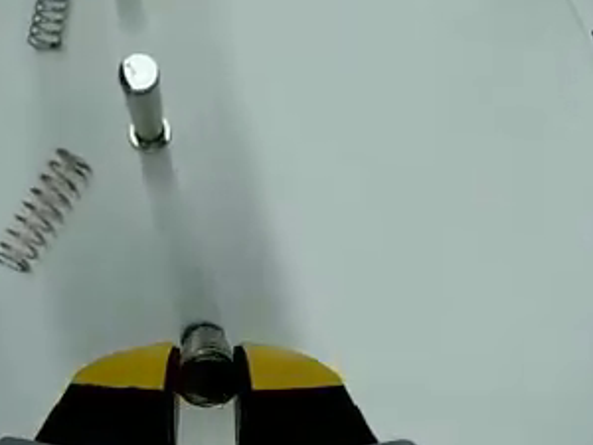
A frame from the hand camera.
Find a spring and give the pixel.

(44,210)

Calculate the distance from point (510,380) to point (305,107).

Somewhere around 17.5 centimetres.

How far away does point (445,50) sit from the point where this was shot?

Maybe 20.2 centimetres.

